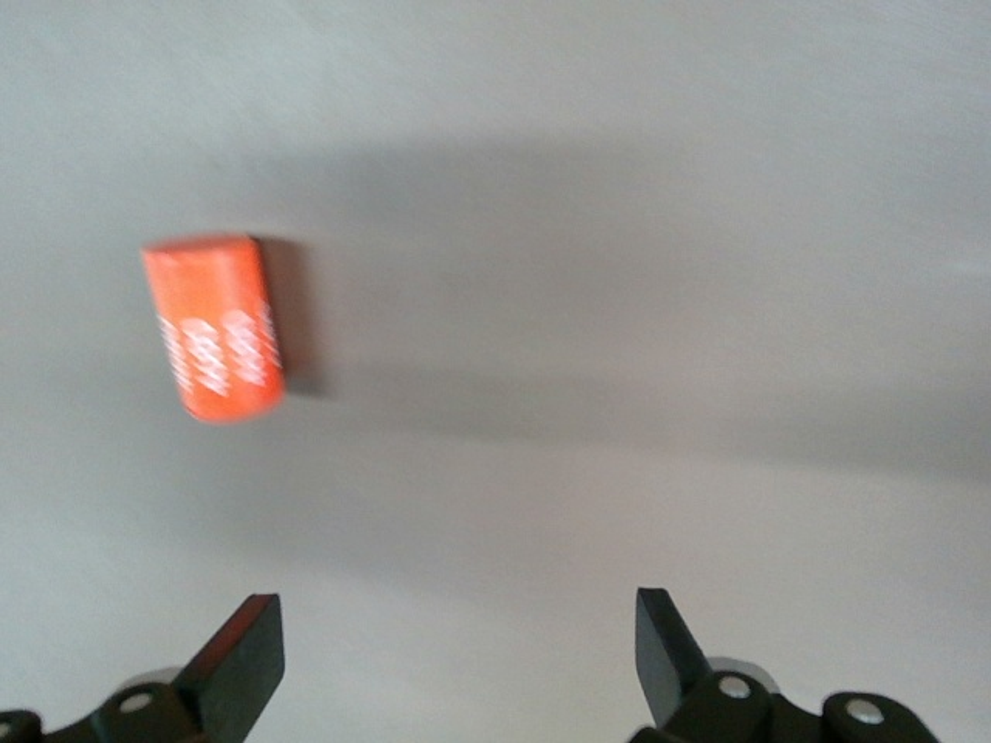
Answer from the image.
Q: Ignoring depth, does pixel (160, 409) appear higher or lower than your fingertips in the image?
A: higher
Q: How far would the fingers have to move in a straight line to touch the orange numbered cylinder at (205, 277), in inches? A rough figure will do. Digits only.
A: 7
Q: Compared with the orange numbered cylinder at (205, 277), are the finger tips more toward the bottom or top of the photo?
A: bottom
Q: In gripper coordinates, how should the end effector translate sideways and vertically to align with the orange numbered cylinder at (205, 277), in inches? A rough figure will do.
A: 5 to the left and 4 up
